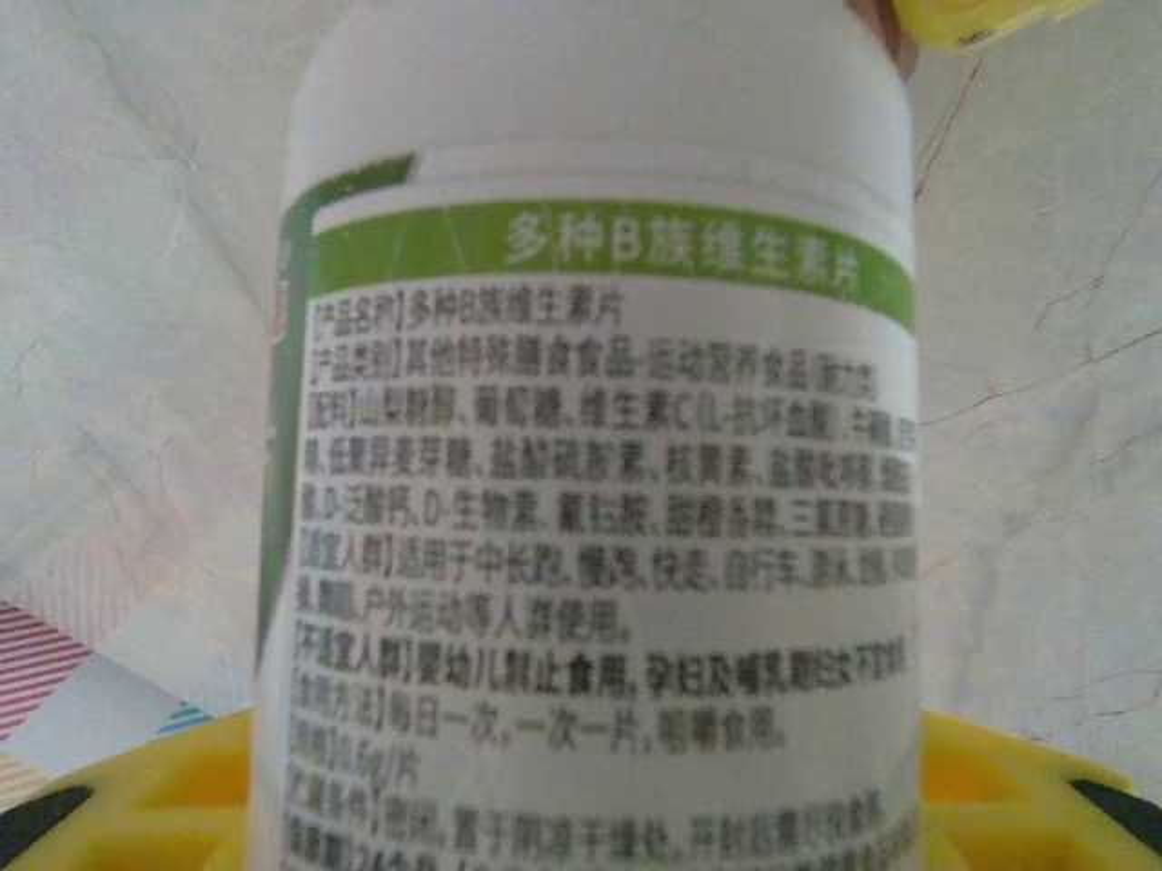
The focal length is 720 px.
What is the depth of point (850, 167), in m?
0.053
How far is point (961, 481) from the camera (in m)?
0.136
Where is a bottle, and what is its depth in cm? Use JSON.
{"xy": [590, 521], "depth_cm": 4.5}
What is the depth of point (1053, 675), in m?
0.161
